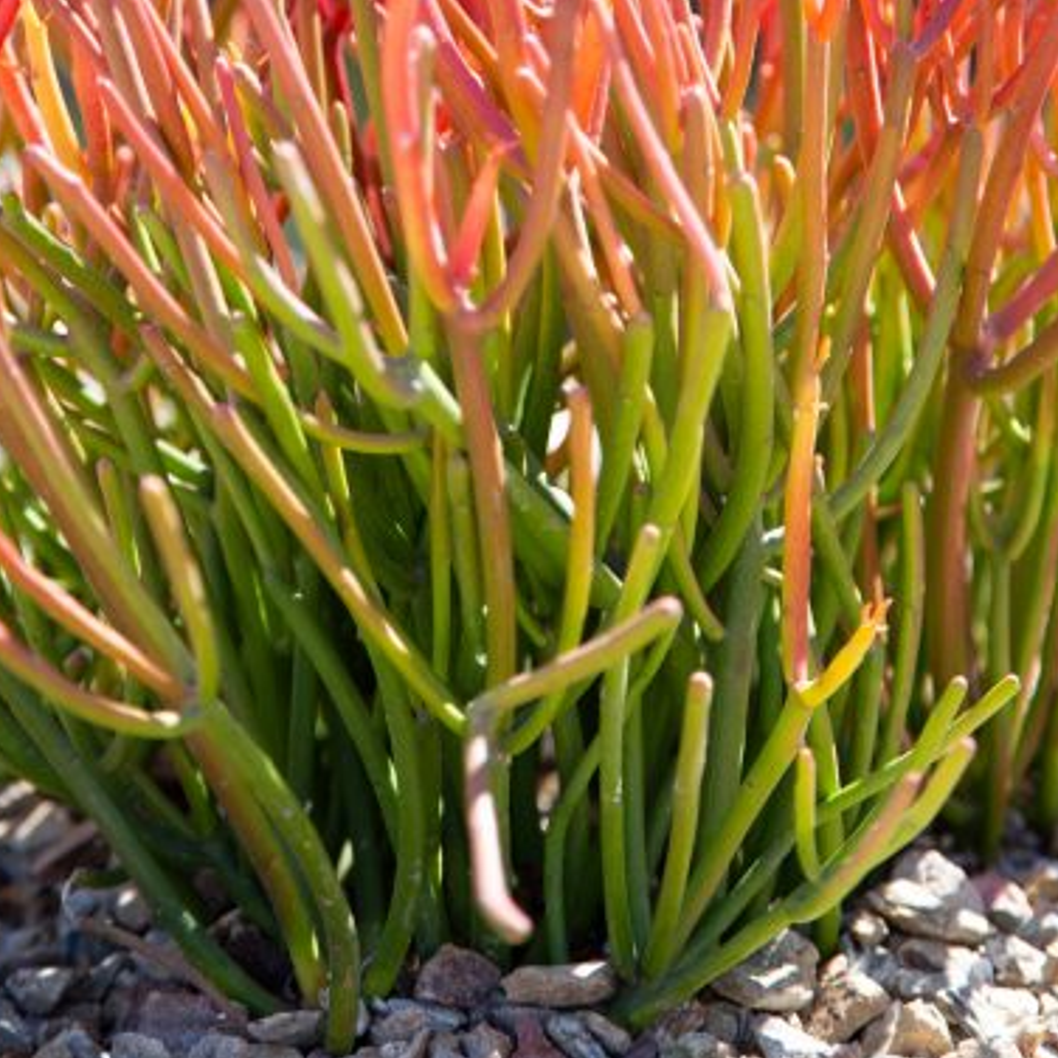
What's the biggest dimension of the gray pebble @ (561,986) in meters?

0.025 m

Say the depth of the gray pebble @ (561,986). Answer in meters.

0.802 m

